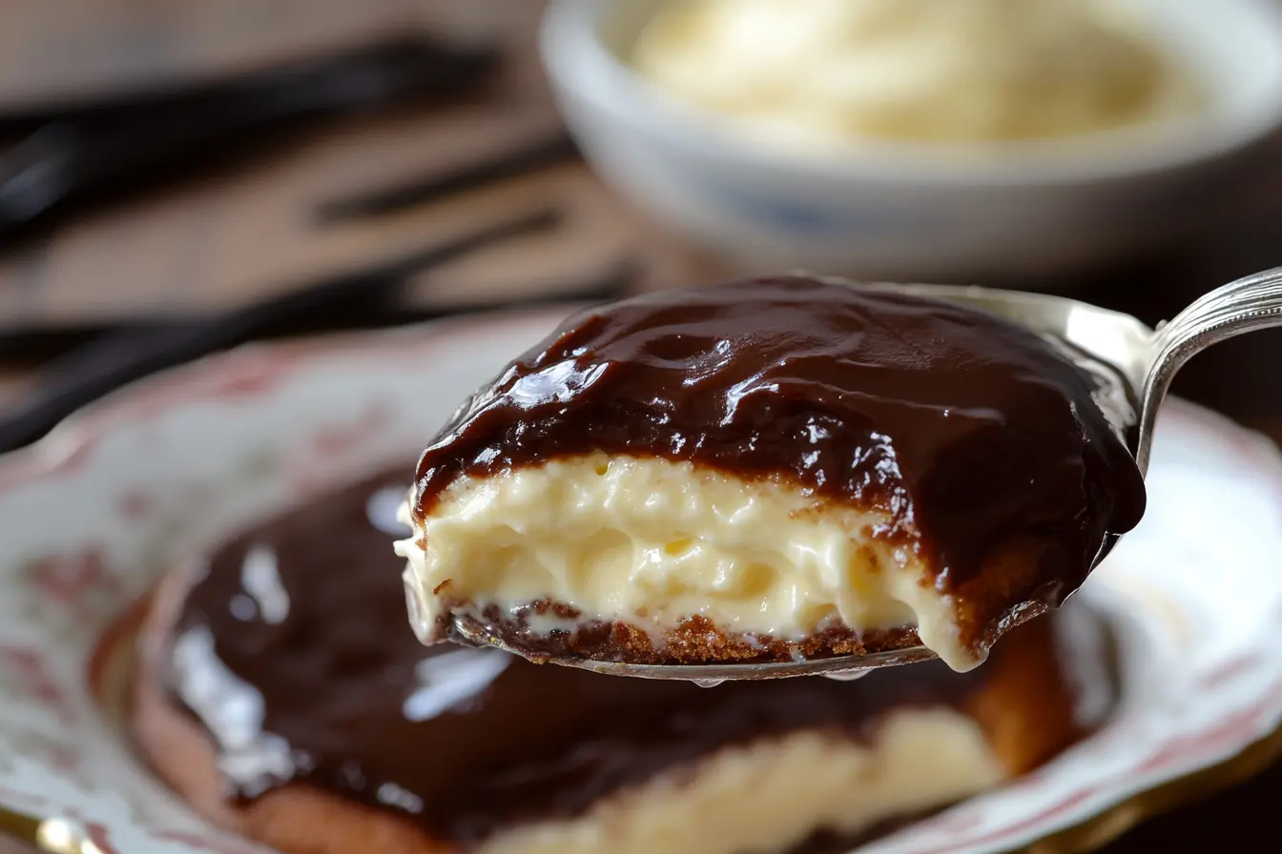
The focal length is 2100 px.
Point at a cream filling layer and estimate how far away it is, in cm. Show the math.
Location: (668, 556)
Edges: (406, 520), (950, 602)
Apparent size = √((950 - 406)² + (602 - 520)²) = 550 px
Physical size ≈ 4.6 cm
Depth = focal length · physical size / apparent size = 2100 · 4.6 / 550 = 17.6 cm
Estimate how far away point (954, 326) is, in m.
0.18
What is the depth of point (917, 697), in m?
0.21
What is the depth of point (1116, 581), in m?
0.22
